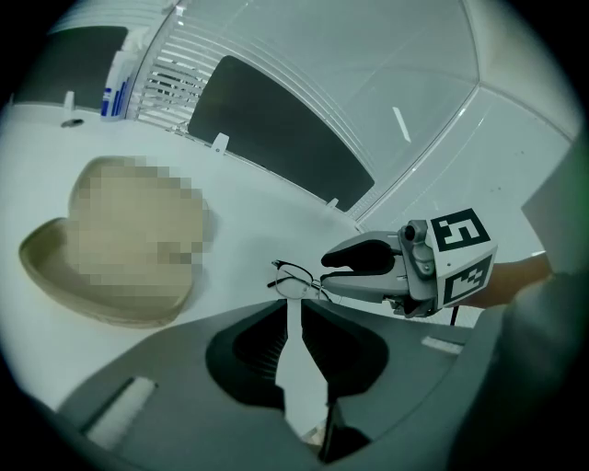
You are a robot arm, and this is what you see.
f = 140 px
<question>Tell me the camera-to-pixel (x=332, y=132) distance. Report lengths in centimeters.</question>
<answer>about 42.0 cm</answer>
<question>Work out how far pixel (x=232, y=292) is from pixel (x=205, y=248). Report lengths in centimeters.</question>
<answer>about 6.4 cm</answer>
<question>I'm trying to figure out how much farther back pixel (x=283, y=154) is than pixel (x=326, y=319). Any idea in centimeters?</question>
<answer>about 36.5 cm</answer>
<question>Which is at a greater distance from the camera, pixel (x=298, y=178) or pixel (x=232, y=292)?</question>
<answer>pixel (x=298, y=178)</answer>
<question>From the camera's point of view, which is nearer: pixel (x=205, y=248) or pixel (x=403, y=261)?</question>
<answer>pixel (x=403, y=261)</answer>
